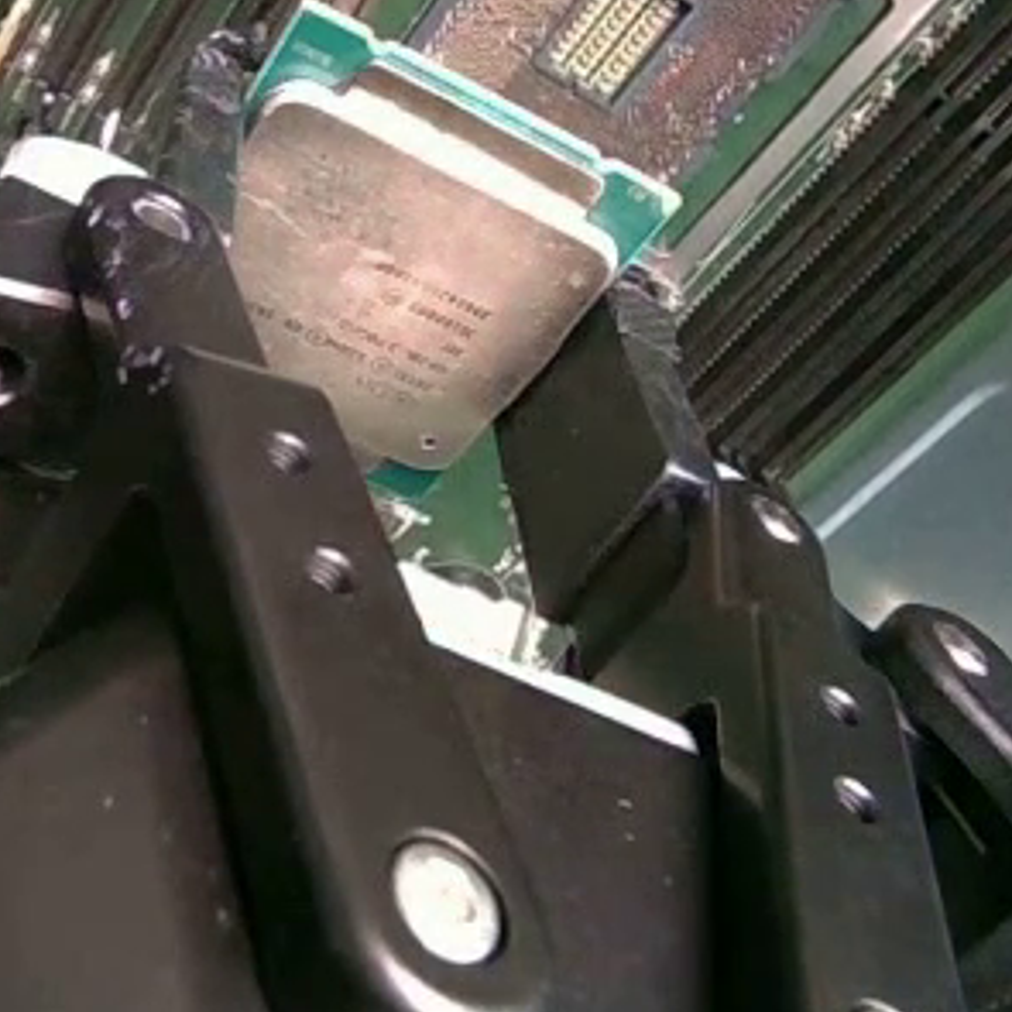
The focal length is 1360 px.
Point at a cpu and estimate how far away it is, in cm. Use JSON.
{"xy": [416, 272], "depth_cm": 14.3}
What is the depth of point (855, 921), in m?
0.076
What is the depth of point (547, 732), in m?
0.087
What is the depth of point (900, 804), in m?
0.089
